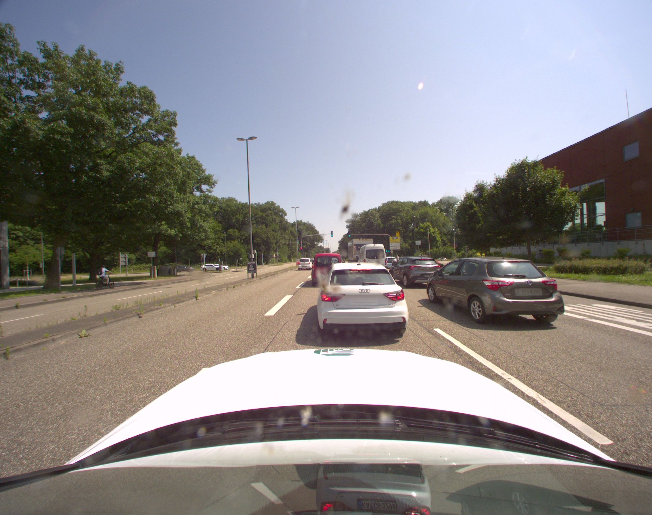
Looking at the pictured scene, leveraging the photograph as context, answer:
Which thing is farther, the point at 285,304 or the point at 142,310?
the point at 285,304

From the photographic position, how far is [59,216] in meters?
15.3

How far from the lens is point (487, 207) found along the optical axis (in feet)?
65.1

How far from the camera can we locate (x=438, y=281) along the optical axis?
7.55m

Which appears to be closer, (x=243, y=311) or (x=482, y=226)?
(x=243, y=311)

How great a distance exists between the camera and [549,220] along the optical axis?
1637 cm

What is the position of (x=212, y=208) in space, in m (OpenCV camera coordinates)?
(-18.05, -7.15, 37.43)

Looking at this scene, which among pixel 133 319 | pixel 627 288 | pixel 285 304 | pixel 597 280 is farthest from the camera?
pixel 597 280

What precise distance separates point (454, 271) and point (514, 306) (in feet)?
5.69

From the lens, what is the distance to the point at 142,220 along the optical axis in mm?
22373

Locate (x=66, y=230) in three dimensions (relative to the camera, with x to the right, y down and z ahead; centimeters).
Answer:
(-1741, -165, 1610)

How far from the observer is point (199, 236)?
3381cm

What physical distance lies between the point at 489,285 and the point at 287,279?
1452cm

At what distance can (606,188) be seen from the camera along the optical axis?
2264 cm

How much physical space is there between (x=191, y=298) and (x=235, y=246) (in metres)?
70.8

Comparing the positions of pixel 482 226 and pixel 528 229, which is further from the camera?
pixel 482 226

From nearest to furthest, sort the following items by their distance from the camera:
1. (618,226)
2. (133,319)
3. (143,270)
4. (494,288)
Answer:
(494,288) < (133,319) < (618,226) < (143,270)

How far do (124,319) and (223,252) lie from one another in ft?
241

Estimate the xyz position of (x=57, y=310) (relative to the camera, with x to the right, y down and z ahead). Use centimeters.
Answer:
(-1059, 208, 948)

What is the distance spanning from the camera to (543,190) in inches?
646

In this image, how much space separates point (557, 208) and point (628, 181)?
11.9 meters

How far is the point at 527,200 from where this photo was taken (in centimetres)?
1722

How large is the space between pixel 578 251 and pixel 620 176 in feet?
22.8
